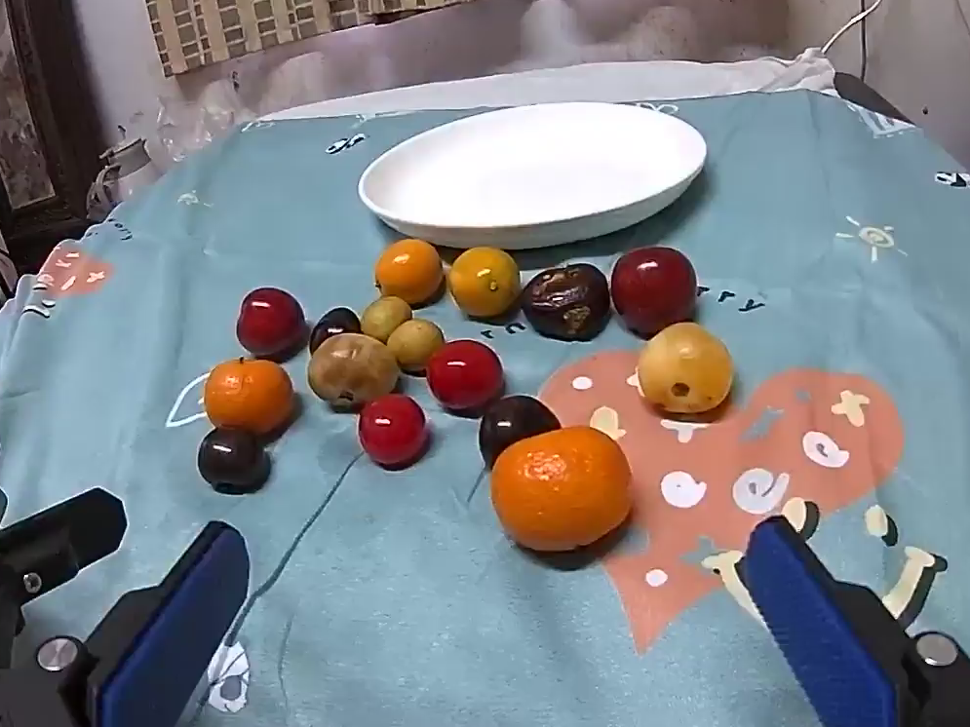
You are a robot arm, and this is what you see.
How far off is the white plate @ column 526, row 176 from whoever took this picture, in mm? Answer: 458 mm
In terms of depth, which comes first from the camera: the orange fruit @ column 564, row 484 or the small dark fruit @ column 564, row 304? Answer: the orange fruit
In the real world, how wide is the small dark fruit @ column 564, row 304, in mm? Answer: 44 mm
